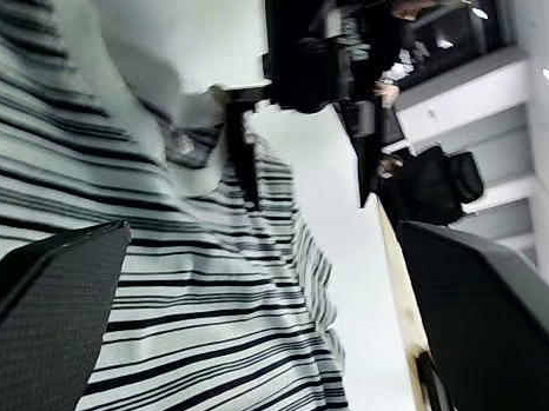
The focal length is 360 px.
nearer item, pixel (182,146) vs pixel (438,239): Pixel (438,239).
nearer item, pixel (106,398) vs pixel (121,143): Pixel (106,398).
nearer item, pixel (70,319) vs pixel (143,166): Pixel (70,319).
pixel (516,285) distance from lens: 6.2 cm.
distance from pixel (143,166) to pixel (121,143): 1.5 cm.
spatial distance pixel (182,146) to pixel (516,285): 19.7 cm.
